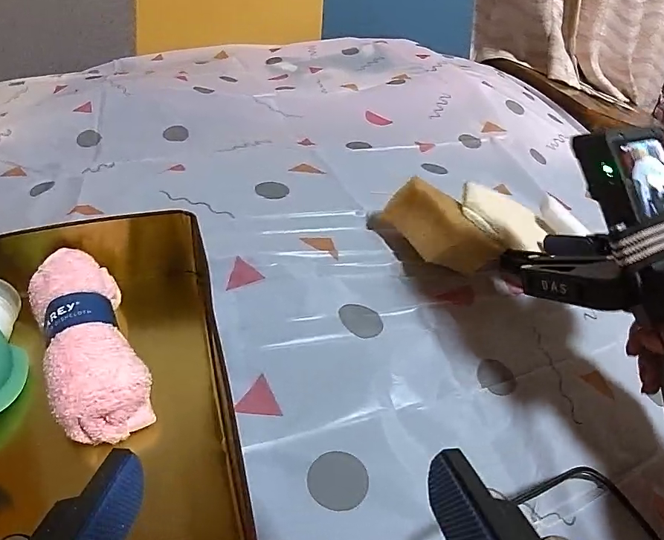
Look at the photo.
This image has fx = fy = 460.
the spot at pixel 515,133 depth from viewpoint: 58.7 cm.
the spot at pixel 471,276 distance from viewpoint: 36.5 cm.
far object the spot at pixel 388,457 vs the spot at pixel 297,309: The spot at pixel 297,309.
depth reading for the spot at pixel 206,238: 34.1 cm.
the spot at pixel 602,80 camera depth: 110.6 cm.
the spot at pixel 462,306 distance to camera: 33.4 cm.
